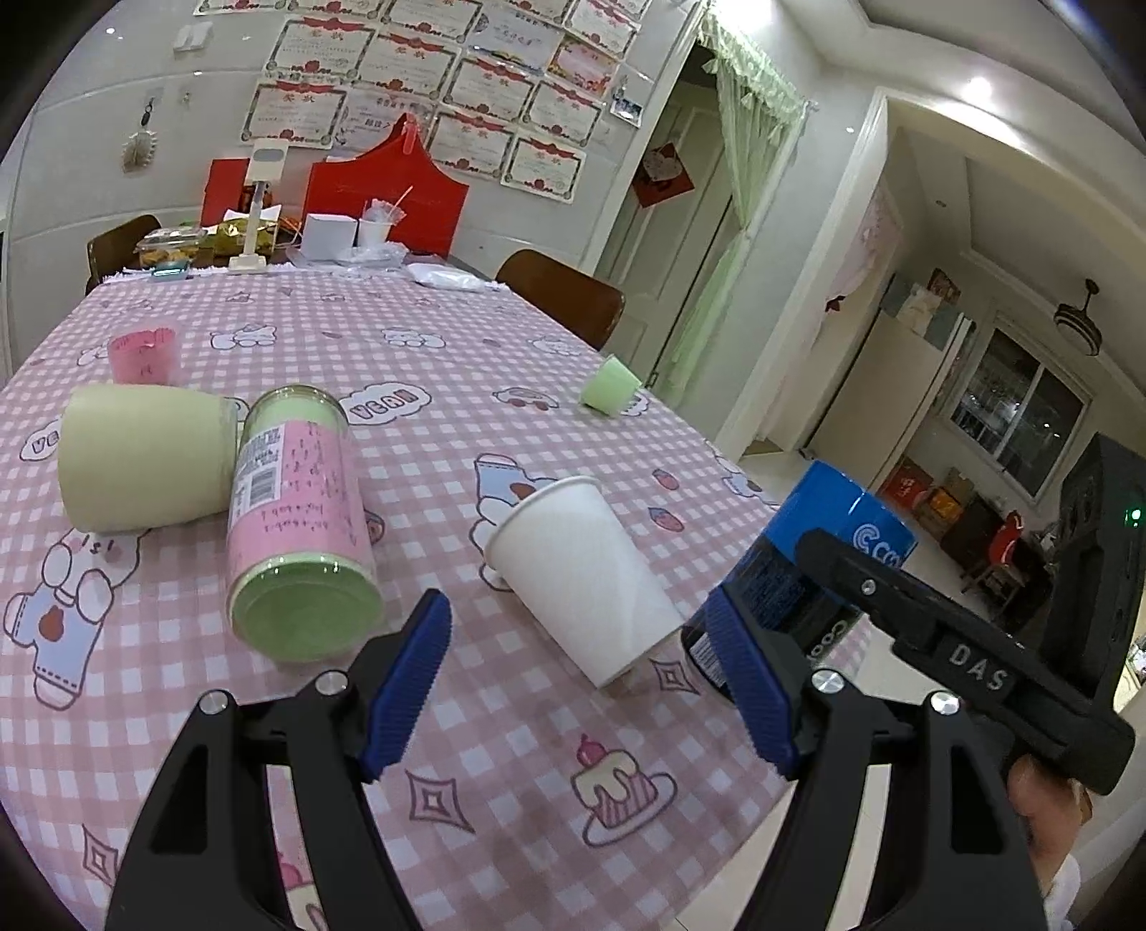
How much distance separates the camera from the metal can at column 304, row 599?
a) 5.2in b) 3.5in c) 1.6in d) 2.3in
a) 5.2in
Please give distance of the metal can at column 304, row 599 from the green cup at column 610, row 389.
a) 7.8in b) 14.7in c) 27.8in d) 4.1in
b) 14.7in
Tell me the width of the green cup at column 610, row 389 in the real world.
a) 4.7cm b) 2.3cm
a) 4.7cm
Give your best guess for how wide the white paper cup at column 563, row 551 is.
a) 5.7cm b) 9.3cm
a) 5.7cm
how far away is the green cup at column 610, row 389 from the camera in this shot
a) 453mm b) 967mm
a) 453mm
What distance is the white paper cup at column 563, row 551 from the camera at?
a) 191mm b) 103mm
a) 191mm
